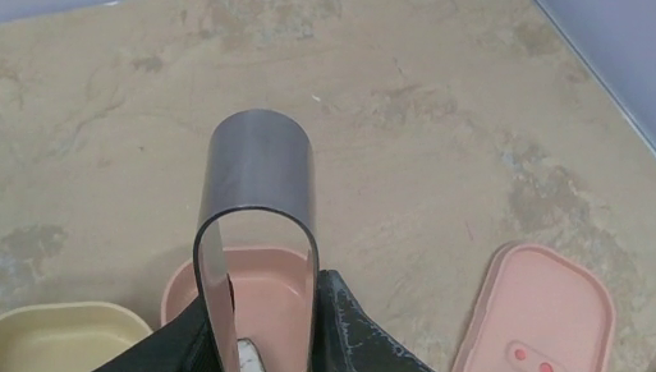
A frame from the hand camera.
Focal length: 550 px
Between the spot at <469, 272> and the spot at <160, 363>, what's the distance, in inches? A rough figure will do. ~14 inches
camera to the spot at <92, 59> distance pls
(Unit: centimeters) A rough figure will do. ~41 centimeters
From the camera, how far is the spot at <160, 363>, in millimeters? ~85 millimeters
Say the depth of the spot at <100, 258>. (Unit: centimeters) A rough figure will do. ~35 centimeters
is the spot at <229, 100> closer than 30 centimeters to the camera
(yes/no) No
